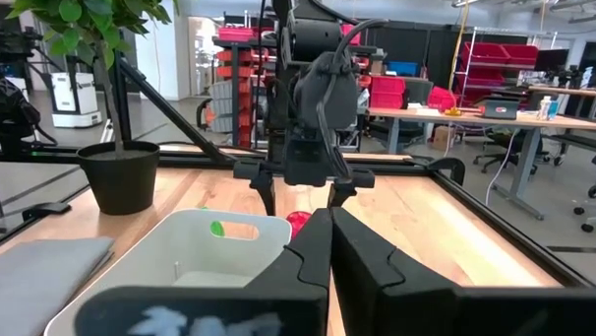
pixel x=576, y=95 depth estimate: 2.52 metres
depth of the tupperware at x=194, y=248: 0.35 metres
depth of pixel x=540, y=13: 3.56 metres
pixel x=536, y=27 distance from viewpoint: 3.59 metres
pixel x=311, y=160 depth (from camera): 0.37 metres
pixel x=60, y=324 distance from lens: 0.20 metres
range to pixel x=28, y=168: 2.43 metres
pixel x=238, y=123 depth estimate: 2.06 metres
